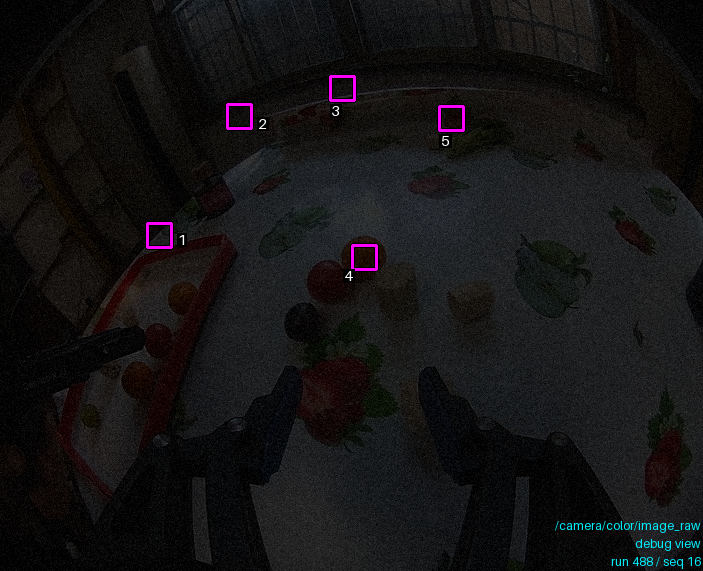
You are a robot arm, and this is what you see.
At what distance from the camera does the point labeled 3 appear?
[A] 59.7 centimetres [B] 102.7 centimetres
[B]
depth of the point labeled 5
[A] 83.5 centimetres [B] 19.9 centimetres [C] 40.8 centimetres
[C]
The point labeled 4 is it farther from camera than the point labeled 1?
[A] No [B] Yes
[A]
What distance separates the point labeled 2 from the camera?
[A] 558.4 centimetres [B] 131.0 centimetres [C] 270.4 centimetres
[B]
